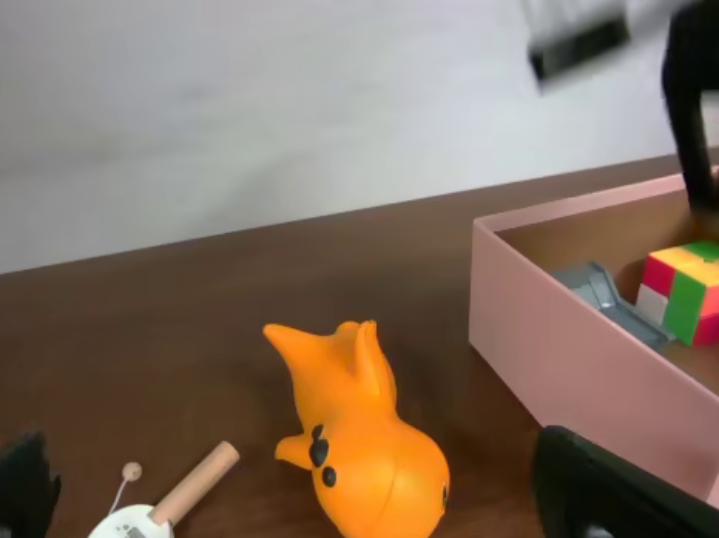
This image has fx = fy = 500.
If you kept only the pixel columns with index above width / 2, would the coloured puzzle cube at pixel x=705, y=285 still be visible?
yes
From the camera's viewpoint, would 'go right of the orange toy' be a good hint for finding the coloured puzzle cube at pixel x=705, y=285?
yes
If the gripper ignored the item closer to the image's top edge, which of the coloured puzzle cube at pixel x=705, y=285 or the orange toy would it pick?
the orange toy
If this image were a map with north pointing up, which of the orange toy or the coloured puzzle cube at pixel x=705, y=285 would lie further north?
the coloured puzzle cube
